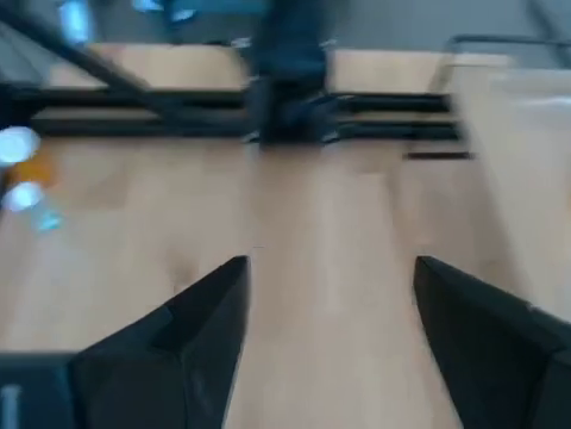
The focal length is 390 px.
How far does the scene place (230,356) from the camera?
0.09 m

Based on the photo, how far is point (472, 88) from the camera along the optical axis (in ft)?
1.31

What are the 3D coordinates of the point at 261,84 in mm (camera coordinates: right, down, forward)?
(-33, -179, 526)

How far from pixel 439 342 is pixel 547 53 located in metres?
2.53

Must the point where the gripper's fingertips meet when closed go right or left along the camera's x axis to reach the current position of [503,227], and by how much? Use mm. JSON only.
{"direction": "right", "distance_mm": 173}

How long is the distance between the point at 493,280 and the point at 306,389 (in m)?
0.26

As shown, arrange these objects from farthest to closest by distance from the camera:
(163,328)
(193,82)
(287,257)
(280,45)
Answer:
(193,82)
(287,257)
(280,45)
(163,328)

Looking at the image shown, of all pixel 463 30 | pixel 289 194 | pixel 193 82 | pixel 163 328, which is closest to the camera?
pixel 163 328

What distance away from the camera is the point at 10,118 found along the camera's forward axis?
0.50 metres

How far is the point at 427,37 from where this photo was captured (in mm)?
2037

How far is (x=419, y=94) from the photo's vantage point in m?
0.56

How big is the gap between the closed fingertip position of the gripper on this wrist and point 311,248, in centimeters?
35.1

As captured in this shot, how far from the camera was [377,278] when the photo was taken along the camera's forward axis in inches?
17.48

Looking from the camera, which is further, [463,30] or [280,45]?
[463,30]

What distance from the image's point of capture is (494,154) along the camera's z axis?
0.35 meters

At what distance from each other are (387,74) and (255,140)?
26.6cm

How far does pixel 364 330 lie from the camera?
1.357ft

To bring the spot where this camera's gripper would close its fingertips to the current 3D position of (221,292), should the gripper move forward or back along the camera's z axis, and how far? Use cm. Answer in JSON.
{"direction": "back", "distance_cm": 2.8}

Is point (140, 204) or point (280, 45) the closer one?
point (280, 45)

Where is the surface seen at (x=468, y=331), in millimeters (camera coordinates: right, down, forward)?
(38, 24, 79)

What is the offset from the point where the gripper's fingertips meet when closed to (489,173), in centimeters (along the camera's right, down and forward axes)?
(17.3, -5.5, 23.6)

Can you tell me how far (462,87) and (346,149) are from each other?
0.578ft

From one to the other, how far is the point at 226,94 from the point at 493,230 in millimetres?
402

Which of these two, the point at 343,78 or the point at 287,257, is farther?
the point at 343,78

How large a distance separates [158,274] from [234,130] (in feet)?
0.70

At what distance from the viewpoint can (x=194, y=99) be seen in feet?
1.76

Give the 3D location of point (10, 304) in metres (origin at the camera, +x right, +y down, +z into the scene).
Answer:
(-0.291, 0.095, 0.411)
